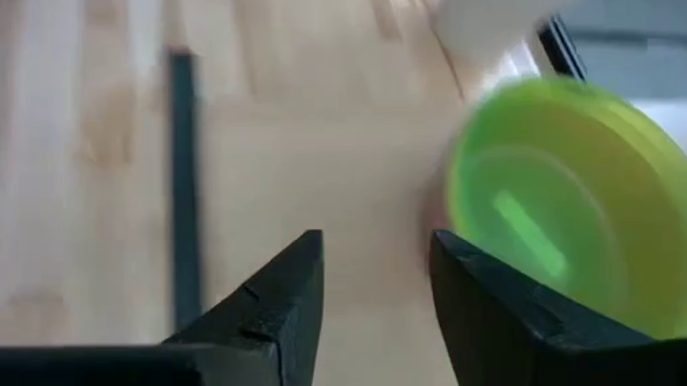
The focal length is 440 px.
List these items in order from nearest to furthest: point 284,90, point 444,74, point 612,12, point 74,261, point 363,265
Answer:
point 363,265 → point 74,261 → point 284,90 → point 444,74 → point 612,12

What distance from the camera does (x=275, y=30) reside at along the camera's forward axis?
1.431ft

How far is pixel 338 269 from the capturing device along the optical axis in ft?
0.63

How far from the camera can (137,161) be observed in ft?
1.13

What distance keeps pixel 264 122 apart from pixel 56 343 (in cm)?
20.4

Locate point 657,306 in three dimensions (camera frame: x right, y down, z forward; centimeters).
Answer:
(13.0, 4.7, 18.3)

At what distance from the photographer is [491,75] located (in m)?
0.48

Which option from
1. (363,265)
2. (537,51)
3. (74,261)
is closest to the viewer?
(363,265)

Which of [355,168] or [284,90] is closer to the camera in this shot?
[355,168]

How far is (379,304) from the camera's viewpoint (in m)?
0.19

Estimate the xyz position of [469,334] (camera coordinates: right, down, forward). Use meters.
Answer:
(0.024, 0.027, 0.085)

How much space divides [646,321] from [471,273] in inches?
5.72

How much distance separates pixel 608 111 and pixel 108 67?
37.1 centimetres

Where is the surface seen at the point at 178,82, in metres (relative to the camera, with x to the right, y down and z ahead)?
(-0.065, -0.044, 0.175)

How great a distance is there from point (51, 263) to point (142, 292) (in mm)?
63

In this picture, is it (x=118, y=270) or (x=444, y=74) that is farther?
(x=444, y=74)

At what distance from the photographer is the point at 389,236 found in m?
0.20

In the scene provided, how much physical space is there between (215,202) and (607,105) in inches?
7.02

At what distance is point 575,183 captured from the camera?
21.8 centimetres

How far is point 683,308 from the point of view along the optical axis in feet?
0.58

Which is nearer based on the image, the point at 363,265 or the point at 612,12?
the point at 363,265

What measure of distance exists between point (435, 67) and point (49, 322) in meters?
0.40

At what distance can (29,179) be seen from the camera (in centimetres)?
32.1
